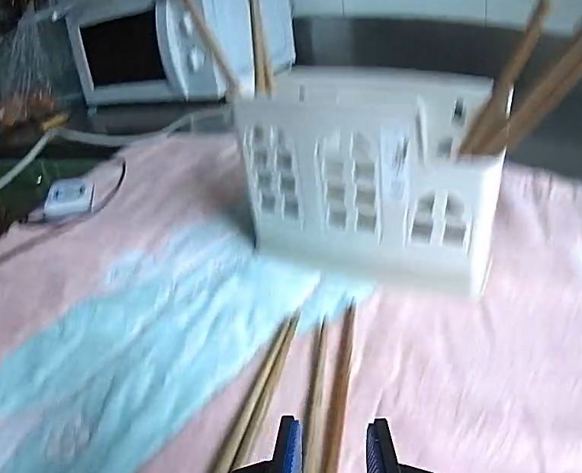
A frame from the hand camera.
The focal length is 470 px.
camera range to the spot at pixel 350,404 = 261 mm
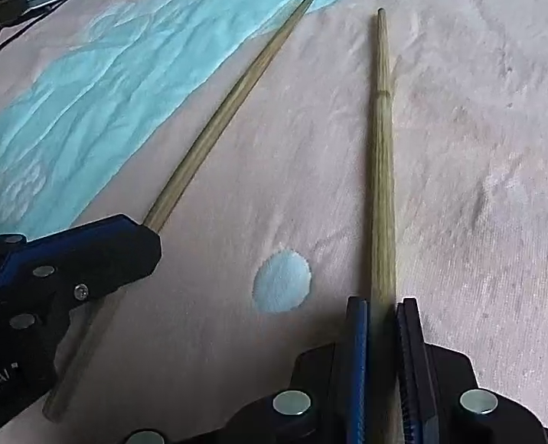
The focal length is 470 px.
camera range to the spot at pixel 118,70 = 276 mm
